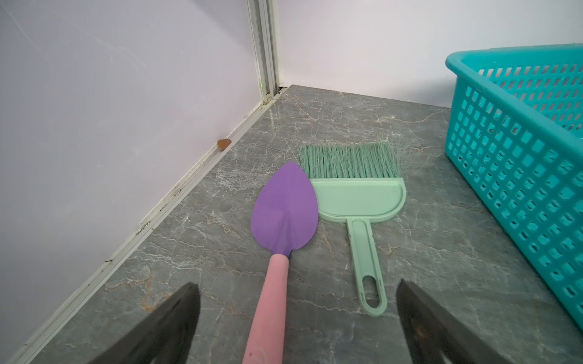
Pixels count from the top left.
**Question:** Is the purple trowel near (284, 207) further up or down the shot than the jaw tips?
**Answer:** The purple trowel near (284, 207) is further up in the shot.

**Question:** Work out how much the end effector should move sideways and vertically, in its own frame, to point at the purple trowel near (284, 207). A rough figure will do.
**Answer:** 1 centimeter to the left; 4 centimeters down.

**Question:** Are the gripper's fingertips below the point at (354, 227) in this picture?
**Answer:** Yes.

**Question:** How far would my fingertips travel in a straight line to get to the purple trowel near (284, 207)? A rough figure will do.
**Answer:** About 13 centimeters.

